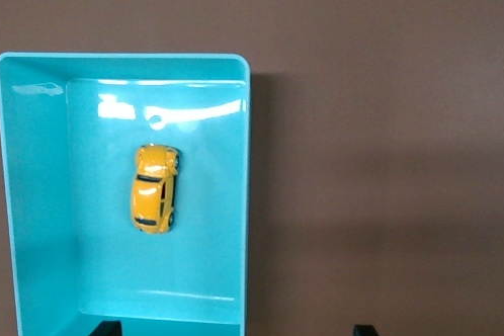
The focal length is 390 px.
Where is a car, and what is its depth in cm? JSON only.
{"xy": [154, 188], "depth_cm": 44.2}
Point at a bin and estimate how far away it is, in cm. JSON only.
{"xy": [38, 215], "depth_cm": 43.0}
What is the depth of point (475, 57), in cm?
42.5
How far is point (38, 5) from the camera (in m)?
0.449
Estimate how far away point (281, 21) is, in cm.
43.4
